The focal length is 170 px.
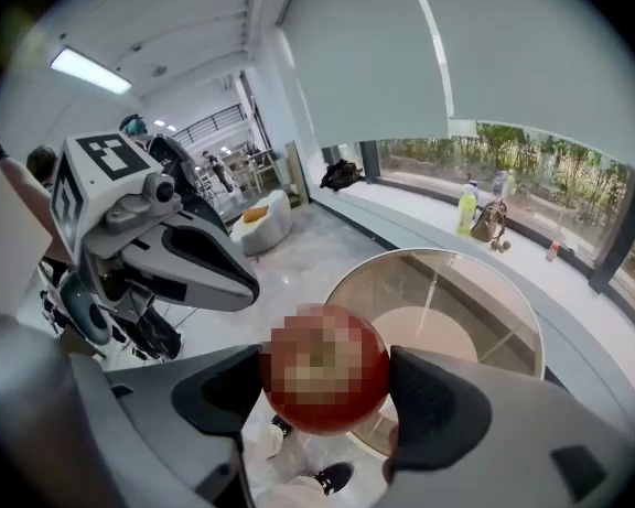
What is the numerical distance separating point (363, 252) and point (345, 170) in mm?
913

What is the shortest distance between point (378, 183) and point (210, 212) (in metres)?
1.485

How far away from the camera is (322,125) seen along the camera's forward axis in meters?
1.714

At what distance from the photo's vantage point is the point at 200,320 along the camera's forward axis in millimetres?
1332

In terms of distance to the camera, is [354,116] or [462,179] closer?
[462,179]

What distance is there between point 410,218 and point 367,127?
87.0 centimetres

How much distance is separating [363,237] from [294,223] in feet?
3.584

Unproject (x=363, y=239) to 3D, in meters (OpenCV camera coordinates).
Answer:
(0.450, -0.144, 1.602)

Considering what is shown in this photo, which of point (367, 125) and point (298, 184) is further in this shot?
point (298, 184)

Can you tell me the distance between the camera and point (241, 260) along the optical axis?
0.523 feet

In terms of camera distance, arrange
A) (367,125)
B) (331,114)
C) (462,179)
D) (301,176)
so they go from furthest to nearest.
(301,176)
(331,114)
(367,125)
(462,179)

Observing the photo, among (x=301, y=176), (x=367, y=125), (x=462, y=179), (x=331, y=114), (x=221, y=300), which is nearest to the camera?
(x=221, y=300)

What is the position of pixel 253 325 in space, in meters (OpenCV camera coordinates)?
(-0.499, 0.546, 1.163)

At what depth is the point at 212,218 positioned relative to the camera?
1.089m

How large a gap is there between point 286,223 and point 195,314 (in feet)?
4.767

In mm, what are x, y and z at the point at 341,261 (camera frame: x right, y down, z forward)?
(209, 68, 1448)

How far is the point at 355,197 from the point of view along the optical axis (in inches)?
56.83

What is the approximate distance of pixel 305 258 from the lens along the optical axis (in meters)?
1.637

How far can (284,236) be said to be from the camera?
2.071m

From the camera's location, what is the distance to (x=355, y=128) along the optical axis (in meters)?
1.289

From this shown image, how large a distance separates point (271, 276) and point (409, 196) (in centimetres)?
137.8

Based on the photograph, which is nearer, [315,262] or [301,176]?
[315,262]

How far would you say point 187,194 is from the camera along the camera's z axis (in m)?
0.987
